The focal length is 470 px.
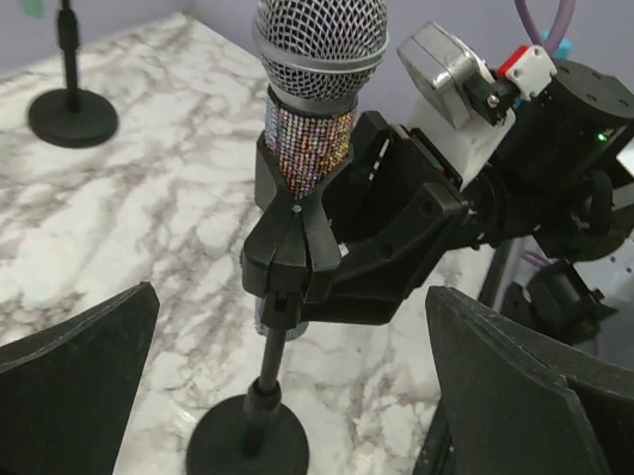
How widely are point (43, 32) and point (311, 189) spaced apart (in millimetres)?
659

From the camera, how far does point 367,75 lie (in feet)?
0.578

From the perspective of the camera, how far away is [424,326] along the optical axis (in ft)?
1.958

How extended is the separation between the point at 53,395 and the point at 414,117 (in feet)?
0.792

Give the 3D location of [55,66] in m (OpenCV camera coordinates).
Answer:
(-0.383, -0.251, 0.677)

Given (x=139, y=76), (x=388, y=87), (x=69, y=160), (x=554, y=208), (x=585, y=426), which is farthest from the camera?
(x=388, y=87)

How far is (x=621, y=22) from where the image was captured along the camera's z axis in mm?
639

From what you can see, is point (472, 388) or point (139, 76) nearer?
point (472, 388)

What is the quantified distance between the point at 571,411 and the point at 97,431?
0.099m

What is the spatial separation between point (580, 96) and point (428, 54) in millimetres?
94

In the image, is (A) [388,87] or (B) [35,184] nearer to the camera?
(B) [35,184]

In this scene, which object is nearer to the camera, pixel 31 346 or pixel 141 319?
pixel 31 346

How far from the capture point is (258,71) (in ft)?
2.787

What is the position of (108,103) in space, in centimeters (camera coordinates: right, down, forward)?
(-29.0, -18.6, 64.4)

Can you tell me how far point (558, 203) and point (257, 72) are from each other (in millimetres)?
650

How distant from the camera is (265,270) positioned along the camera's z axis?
0.180m

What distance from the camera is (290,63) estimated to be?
0.550 ft

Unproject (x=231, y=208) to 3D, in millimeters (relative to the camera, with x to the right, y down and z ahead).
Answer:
(-113, -38, 615)

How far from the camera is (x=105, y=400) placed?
0.112 m

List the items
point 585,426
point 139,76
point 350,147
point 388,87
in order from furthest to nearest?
point 388,87
point 139,76
point 350,147
point 585,426

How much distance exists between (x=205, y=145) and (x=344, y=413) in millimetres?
416

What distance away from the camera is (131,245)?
528 millimetres

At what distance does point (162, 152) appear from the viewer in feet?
2.094
